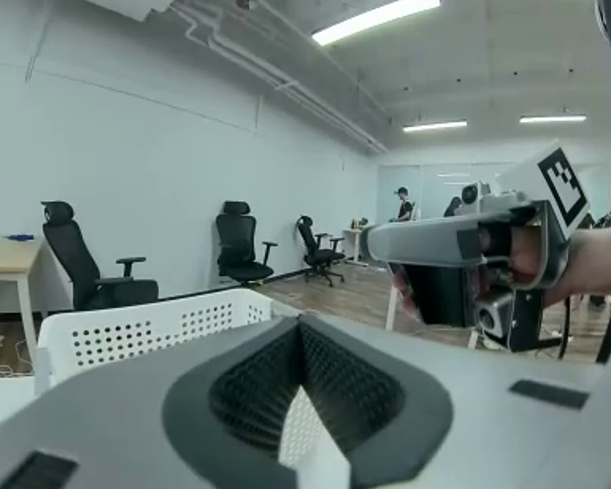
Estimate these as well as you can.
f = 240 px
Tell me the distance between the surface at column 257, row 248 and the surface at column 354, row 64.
The surface at column 257, row 248 and the surface at column 354, row 64 are 3.54 m apart.
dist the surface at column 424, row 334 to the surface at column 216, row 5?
The surface at column 424, row 334 and the surface at column 216, row 5 sit about 3.90 m from each other.
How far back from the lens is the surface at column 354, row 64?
From the lens, the surface at column 354, row 64 is about 3.40 m away.
